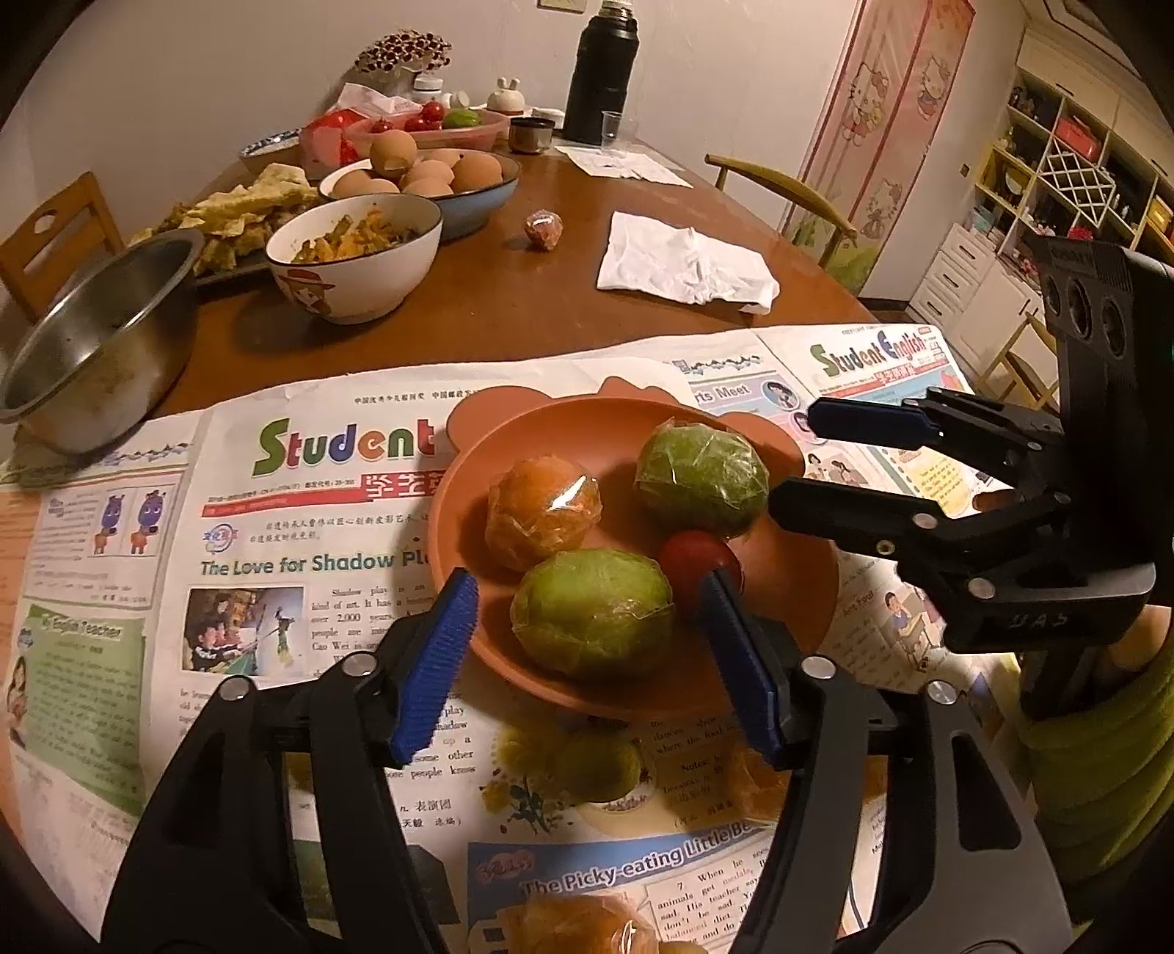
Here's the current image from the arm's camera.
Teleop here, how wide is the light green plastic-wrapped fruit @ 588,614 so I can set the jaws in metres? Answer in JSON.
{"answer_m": 0.049}
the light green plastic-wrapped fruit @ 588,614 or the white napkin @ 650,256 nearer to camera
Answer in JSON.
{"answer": "light green plastic-wrapped fruit"}
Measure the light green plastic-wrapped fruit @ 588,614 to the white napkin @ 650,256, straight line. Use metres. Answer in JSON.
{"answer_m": 0.333}
